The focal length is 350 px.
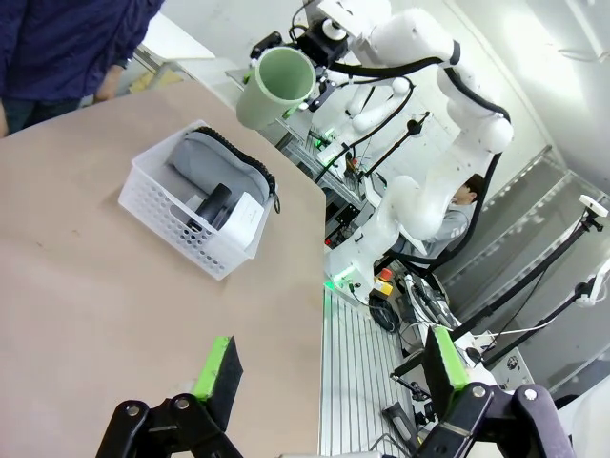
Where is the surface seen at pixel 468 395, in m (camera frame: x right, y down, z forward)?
(0.046, 0.046, 0.083)

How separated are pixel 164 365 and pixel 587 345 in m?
3.183

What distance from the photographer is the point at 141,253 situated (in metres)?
0.422

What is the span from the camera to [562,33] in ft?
5.689

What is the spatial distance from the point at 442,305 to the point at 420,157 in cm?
234.6

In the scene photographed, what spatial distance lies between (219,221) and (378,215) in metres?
0.592

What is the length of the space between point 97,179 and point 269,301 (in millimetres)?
331

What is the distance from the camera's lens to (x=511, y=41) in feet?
7.849

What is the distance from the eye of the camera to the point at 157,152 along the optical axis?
503 mm

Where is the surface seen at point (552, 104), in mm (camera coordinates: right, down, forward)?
(2464, -1290, 2646)

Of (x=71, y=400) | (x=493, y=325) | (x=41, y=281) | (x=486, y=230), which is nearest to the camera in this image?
(x=71, y=400)

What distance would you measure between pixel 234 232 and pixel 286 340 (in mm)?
184

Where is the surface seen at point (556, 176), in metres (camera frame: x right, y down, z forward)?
(3.001, -0.682, 3.329)

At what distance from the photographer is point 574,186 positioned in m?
3.086

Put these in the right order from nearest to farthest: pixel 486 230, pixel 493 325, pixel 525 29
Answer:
1. pixel 525 29
2. pixel 493 325
3. pixel 486 230

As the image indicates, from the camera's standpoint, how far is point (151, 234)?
459 millimetres

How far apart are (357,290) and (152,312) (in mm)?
770

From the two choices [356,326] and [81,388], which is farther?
[356,326]

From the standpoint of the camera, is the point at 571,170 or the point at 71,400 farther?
the point at 571,170

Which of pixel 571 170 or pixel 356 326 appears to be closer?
pixel 356 326

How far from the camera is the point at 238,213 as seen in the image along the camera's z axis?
52.7cm

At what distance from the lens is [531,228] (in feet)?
10.938

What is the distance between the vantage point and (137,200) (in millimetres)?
442
